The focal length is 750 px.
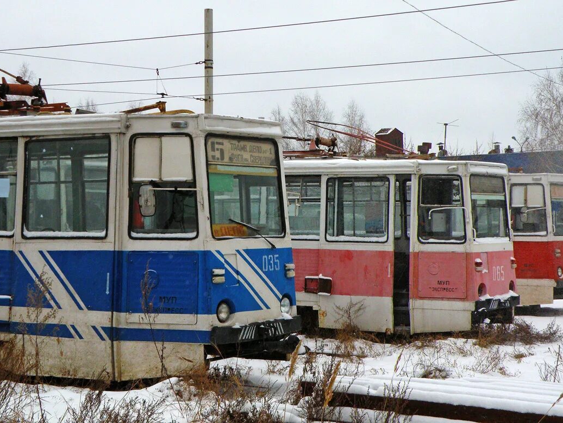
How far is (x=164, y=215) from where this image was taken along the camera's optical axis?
7.61 m

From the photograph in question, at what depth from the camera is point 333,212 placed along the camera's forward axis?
1183 cm

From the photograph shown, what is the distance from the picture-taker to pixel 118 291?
7.59 m

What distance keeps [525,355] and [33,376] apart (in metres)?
6.07

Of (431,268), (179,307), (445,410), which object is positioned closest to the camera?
(445,410)

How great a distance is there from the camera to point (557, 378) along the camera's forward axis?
8.01 meters

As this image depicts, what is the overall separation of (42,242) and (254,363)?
2.86 m

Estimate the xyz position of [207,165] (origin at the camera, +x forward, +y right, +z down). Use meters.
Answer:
(7.63, -0.75, -0.47)

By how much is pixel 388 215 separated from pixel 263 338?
4244 millimetres

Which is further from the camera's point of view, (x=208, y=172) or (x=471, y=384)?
(x=208, y=172)

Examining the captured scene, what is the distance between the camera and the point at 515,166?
44.1 m

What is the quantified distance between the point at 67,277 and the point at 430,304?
560 centimetres

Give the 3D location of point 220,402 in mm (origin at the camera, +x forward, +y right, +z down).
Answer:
(6183, -501, 1559)

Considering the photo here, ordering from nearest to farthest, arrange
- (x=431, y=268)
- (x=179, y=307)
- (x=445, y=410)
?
(x=445, y=410), (x=179, y=307), (x=431, y=268)

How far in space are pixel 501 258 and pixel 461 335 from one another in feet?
5.01

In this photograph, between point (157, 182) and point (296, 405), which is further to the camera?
point (157, 182)

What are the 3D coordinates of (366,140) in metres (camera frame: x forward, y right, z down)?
(13.50, 1.53, -1.27)

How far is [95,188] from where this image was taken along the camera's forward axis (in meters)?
7.78

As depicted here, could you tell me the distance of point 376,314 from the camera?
37.3 feet

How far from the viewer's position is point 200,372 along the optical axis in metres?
7.09

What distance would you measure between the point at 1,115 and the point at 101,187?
2.08 meters

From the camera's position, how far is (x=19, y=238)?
26.2 ft

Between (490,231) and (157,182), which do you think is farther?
(490,231)
